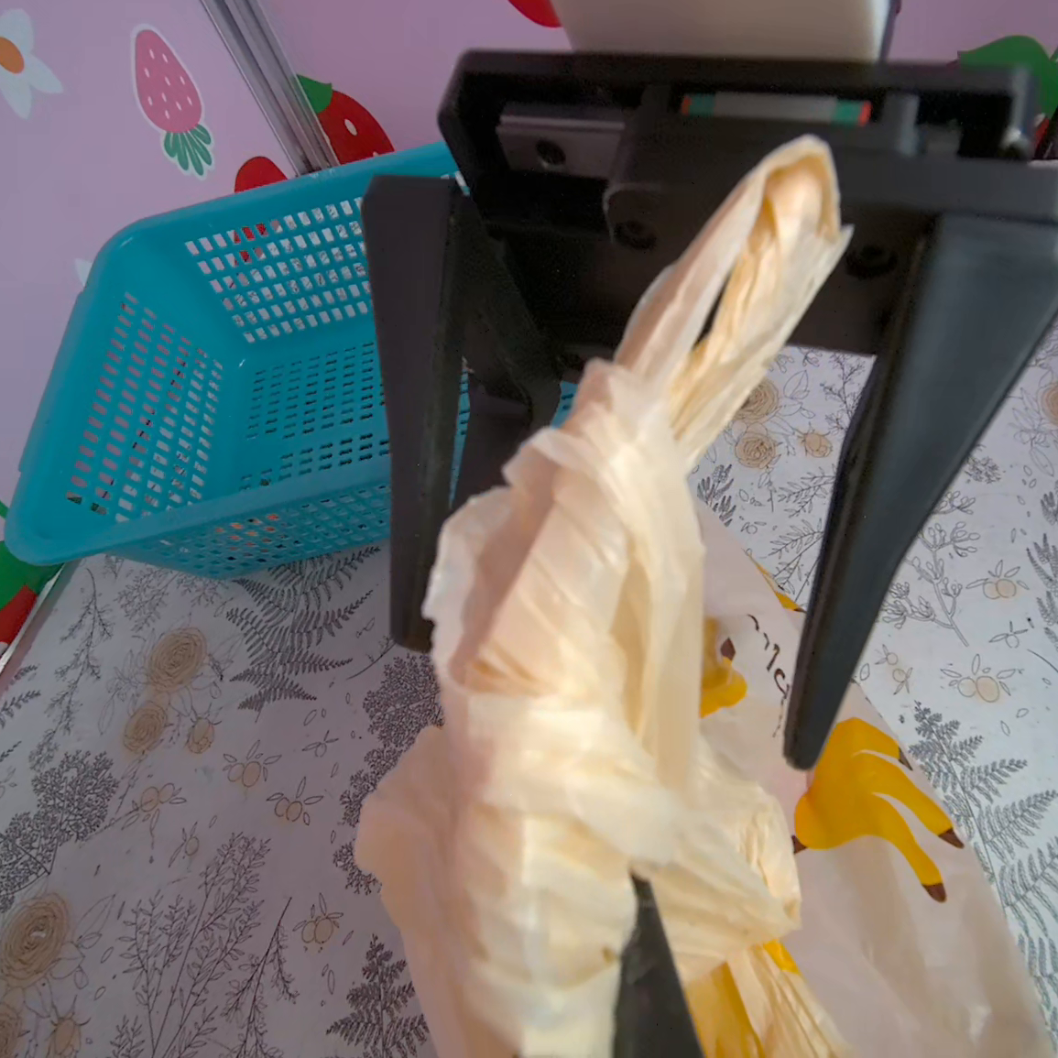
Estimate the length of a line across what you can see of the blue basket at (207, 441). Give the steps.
Physical size ≈ 25.4 cm
Edge pixels: (189, 572), (258, 190)
Size in pixels = √((258 - 189)² + (572 - 190)²) = 388 px
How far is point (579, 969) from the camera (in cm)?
6.9
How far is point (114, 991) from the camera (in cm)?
31.4
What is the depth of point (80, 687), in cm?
39.7
